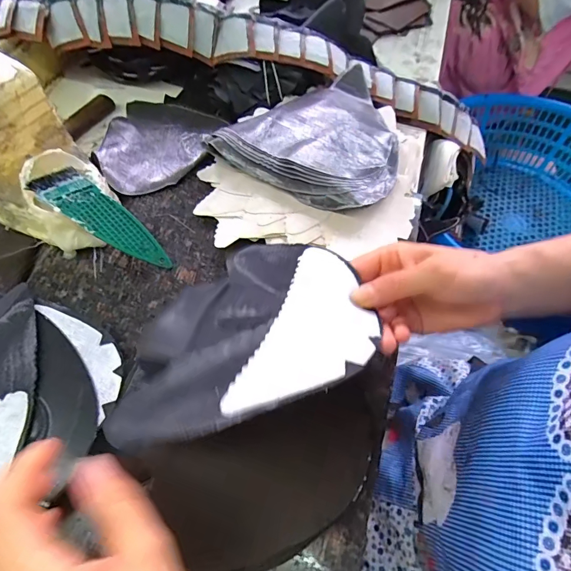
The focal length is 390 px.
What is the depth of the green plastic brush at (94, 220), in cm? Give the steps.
Opposite edges: (37, 178), (172, 267)
Physical size parallel to the image plane ≈ 15.4 cm
Apparent size = sqrt((172 - 37)^2 + (267 - 178)^2) = 162 px
Depth = focal length * physical size / apparent size = 390 * 15.4 / 162 = 37.1 cm
